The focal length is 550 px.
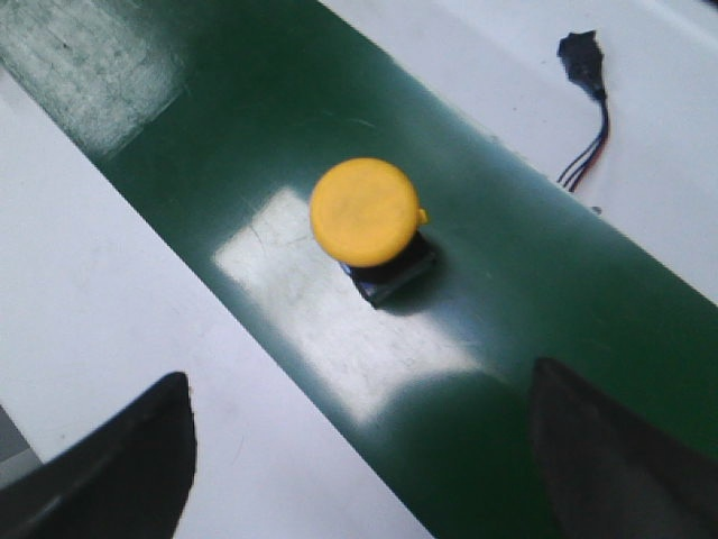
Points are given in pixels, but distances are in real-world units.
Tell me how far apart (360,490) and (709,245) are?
0.749 ft

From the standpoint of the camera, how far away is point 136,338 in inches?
13.16

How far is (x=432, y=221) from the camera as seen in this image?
25.2cm

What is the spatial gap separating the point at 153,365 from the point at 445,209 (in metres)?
0.197

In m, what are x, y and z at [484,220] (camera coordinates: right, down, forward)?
(0.058, -0.016, 0.248)

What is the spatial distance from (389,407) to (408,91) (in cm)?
14.8

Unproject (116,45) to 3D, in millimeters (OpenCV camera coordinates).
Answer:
(-132, -117, 308)

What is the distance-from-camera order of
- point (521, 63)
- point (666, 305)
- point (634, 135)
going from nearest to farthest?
point (666, 305) < point (634, 135) < point (521, 63)

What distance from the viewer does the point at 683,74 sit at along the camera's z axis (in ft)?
1.061

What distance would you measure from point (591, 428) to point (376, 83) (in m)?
0.218

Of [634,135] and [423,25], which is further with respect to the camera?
[423,25]

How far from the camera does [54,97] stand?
30.6cm

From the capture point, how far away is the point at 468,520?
222 mm

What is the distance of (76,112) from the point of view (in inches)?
11.87

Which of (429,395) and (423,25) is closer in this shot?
(429,395)

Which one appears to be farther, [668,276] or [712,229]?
[712,229]

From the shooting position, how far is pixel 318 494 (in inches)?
11.74

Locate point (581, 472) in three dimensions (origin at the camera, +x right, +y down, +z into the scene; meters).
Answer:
(0.037, 0.035, 0.092)

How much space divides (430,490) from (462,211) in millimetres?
119

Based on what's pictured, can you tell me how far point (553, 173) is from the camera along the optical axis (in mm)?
321

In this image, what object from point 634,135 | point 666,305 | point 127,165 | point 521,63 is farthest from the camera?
point 521,63

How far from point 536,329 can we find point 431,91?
0.399 ft

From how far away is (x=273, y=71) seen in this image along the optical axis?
288mm
